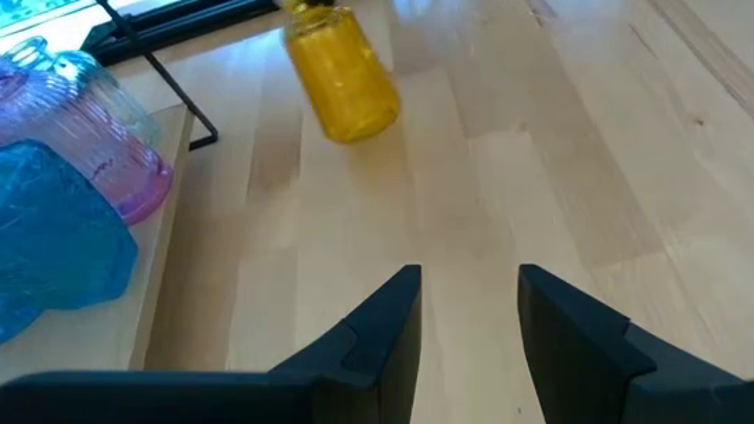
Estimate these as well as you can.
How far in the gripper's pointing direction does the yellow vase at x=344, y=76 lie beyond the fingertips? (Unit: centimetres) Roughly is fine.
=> about 22 centimetres
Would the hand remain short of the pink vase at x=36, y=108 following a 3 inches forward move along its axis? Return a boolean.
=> true
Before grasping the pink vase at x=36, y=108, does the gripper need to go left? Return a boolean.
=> true
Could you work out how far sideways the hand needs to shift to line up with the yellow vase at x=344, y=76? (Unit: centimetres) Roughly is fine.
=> left: 7 centimetres
